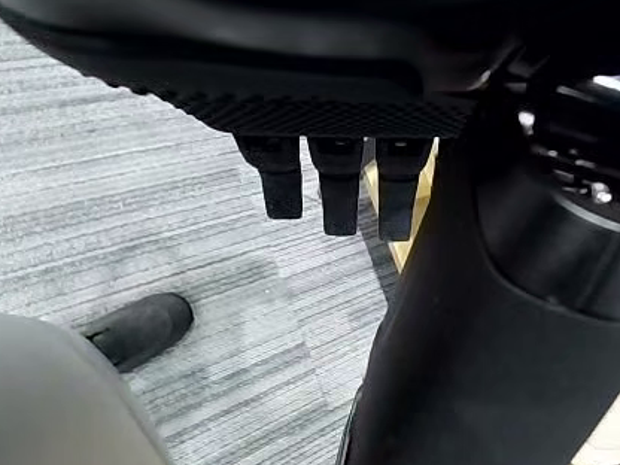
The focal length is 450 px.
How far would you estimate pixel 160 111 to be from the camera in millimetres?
588

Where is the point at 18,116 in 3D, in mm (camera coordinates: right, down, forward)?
(-316, -129, 552)

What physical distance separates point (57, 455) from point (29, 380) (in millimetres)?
22

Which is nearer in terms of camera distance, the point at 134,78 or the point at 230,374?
the point at 134,78

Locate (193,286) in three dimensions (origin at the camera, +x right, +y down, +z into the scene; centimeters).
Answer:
(-13.8, 6.4, 58.2)

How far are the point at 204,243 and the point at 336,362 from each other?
0.23 m

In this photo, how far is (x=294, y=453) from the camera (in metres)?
0.60

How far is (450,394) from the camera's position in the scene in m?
0.06

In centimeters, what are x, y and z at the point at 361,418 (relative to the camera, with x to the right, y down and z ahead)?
(0.9, 3.1, 7.7)

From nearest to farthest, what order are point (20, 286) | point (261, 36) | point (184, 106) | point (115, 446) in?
point (261, 36)
point (184, 106)
point (115, 446)
point (20, 286)

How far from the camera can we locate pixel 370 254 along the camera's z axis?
65.6 centimetres

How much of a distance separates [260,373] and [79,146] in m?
0.34

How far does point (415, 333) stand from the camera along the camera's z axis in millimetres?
61

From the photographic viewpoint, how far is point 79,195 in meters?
0.56

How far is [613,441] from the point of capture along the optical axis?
0.35 meters

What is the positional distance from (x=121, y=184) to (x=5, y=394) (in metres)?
0.47

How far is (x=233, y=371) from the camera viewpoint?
58.5 centimetres

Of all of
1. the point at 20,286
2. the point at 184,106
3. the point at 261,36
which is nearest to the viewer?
the point at 261,36

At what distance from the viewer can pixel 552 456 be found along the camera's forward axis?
6.0cm

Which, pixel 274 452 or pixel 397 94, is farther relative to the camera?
pixel 274 452

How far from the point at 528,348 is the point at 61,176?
59.3 cm

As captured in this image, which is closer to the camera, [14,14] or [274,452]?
[14,14]

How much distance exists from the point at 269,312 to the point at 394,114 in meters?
0.55
